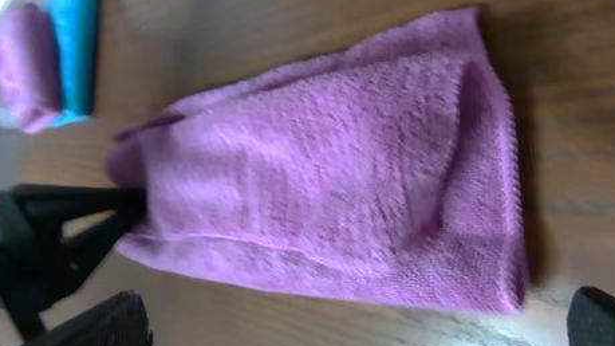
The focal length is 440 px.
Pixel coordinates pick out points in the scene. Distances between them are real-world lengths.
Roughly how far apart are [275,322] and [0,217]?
16.9 cm

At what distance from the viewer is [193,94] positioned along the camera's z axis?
306 mm

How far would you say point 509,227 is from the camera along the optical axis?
13.5 centimetres

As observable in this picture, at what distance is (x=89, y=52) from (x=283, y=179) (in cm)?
33.7

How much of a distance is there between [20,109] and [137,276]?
0.227m

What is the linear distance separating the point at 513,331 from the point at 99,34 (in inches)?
17.88

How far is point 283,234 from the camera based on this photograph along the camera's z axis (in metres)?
0.207

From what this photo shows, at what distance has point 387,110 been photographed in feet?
0.456

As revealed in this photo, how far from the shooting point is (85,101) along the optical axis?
0.451 meters

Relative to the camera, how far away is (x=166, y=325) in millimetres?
331

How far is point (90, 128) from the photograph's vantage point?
0.464m

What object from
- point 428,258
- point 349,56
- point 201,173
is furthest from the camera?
point 201,173

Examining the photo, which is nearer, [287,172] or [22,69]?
[287,172]

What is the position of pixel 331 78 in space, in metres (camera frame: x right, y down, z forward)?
(0.009, -0.035, 0.161)

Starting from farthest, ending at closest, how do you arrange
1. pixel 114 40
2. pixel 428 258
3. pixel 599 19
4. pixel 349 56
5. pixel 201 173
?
1. pixel 114 40
2. pixel 201 173
3. pixel 349 56
4. pixel 428 258
5. pixel 599 19

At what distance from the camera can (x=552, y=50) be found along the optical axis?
0.131m

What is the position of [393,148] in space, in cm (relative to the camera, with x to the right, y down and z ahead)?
(2.8, -0.8, 13.8)

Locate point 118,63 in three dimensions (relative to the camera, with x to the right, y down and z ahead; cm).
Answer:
(-17.1, -10.0, 41.1)

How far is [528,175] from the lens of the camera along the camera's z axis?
0.137 m

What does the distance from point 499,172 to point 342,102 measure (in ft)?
0.192

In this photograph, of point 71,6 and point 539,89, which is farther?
point 71,6

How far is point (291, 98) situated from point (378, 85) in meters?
0.047
